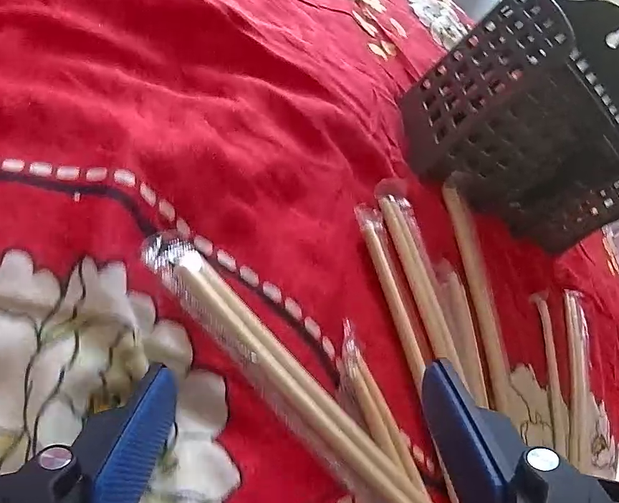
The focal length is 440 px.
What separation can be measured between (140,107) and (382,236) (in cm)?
11.3

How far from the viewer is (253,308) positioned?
0.452ft

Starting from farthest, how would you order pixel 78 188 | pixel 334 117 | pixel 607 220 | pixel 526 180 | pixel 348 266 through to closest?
pixel 607 220 > pixel 526 180 > pixel 334 117 > pixel 348 266 > pixel 78 188

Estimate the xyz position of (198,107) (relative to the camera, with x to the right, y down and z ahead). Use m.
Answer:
(-0.042, -0.055, 0.158)

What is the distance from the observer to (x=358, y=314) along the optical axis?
0.164m

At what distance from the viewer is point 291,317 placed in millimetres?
145

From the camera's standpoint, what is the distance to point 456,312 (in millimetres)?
197

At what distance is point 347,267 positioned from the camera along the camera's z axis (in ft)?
0.559

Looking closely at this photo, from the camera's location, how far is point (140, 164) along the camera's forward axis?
0.426ft

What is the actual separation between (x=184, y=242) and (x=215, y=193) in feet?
0.075

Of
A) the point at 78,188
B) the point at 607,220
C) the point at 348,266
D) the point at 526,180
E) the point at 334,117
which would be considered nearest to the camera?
the point at 78,188

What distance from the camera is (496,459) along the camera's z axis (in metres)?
0.072

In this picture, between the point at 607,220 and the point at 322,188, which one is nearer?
the point at 322,188

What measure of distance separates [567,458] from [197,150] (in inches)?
10.61

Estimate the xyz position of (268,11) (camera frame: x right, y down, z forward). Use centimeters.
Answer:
(-2.2, -13.5, 22.2)

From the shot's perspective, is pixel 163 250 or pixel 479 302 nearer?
pixel 163 250

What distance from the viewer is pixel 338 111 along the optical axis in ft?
0.650

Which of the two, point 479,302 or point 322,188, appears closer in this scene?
point 322,188

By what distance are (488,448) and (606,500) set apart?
1.08 inches

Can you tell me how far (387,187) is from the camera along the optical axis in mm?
208

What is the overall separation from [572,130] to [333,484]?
0.698 ft

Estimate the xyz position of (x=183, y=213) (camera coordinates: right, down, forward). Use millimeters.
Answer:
(-40, -12, 136)

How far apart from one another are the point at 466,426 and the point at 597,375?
0.293 m
